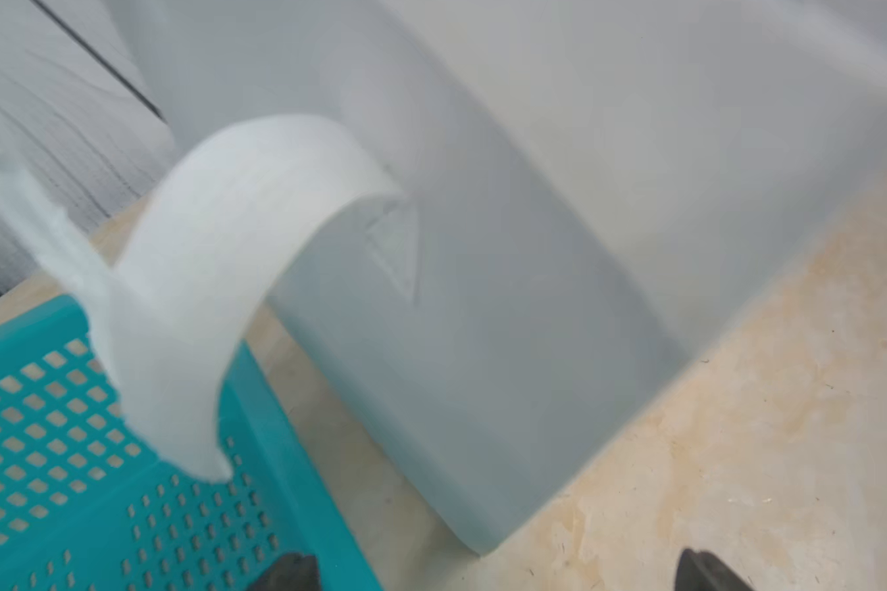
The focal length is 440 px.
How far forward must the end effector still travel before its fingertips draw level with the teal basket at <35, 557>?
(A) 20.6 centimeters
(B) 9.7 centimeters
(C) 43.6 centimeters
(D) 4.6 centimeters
B
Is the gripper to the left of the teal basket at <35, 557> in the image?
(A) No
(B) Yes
A
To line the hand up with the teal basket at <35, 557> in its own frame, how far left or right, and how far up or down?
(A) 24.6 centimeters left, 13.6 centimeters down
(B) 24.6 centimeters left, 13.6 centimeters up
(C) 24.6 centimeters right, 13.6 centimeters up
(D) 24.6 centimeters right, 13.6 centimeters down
A
